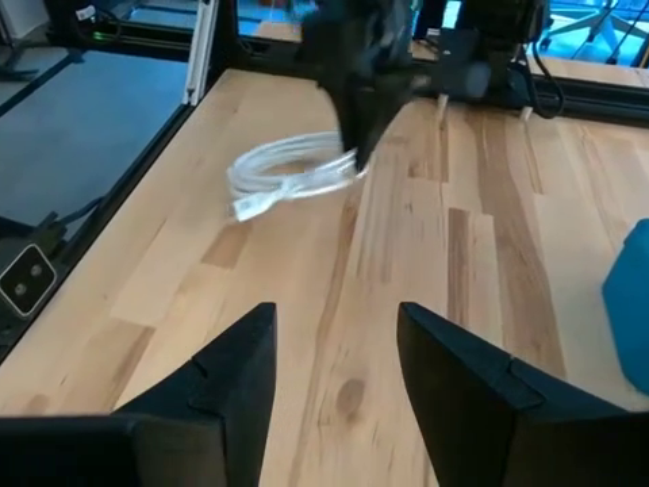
the spot at pixel 252,177 z distance from camera = 43.4 centimeters
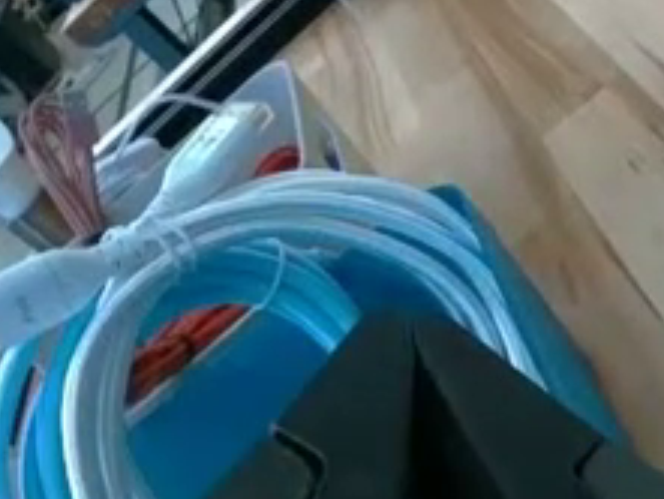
the spot at pixel 202,181 z distance from camera = 28.5 centimeters
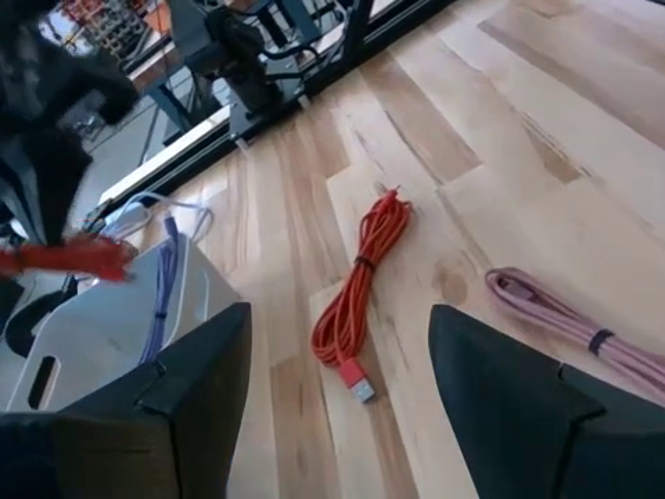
the spot at pixel 305,291 z distance from camera = 38.8 centimeters
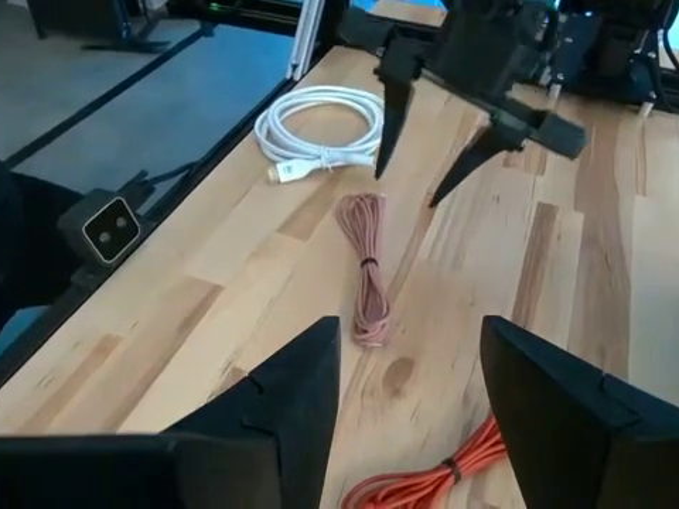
the spot at pixel 229,222 z distance from camera = 42.9 centimeters
